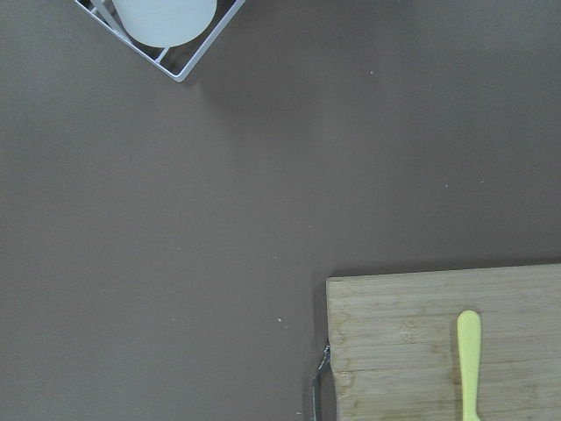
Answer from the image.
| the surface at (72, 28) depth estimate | 40.0 cm |
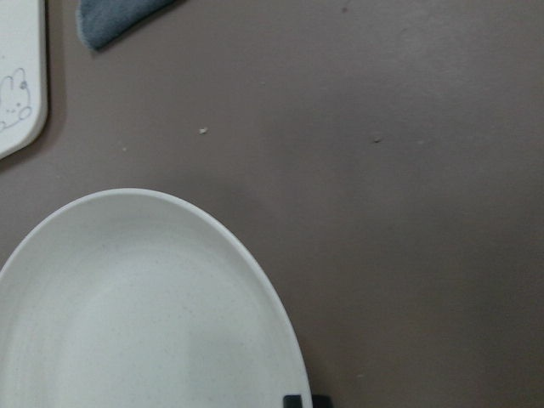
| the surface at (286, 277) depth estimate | 24.1 cm |
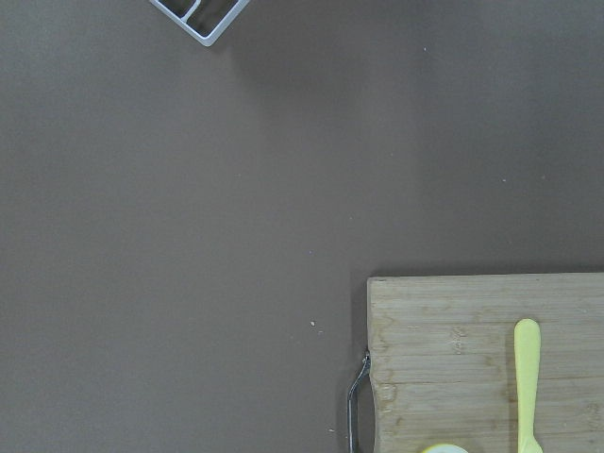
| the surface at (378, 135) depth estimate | 38.1 cm |
